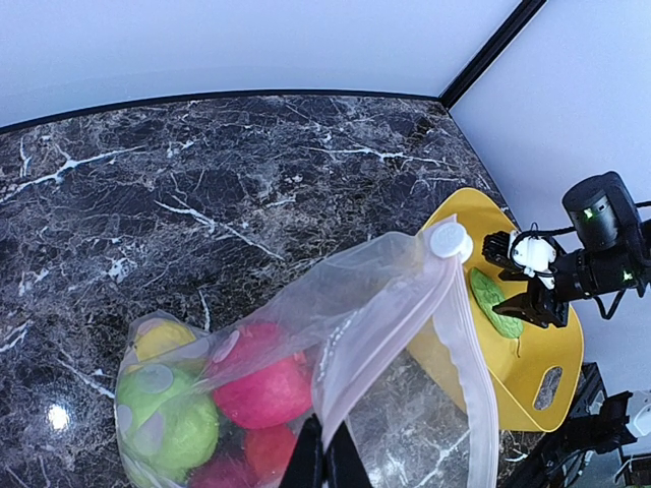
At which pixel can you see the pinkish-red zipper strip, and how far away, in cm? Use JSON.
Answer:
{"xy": [461, 327], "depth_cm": 12.9}

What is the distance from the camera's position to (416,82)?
69.7 centimetres

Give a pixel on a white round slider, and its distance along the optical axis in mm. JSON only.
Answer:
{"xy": [448, 241], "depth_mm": 132}

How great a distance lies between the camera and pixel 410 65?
0.64 meters

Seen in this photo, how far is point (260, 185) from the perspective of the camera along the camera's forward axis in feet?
1.47

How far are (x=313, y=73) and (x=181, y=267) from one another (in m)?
0.41

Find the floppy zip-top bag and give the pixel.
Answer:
[356, 305]

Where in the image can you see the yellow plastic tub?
(509, 378)

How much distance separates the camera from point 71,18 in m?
0.28

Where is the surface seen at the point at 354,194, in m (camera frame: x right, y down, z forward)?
(0.055, -0.074, 0.502)

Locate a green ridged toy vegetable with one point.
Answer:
(493, 300)

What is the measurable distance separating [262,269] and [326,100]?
344 millimetres

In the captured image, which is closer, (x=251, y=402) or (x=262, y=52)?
(x=251, y=402)

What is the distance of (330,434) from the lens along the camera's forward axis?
0.08m

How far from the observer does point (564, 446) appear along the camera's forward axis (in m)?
0.43

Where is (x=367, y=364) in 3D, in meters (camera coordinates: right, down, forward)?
(0.015, 0.034, 0.096)

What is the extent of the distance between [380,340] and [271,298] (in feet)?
0.97

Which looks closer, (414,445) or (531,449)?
(414,445)

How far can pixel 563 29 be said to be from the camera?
497mm

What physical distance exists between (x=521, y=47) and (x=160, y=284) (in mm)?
819

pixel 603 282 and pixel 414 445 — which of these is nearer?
pixel 603 282

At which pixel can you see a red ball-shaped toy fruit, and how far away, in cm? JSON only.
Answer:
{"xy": [267, 386], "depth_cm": 21.1}

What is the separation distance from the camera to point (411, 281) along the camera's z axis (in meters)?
0.12
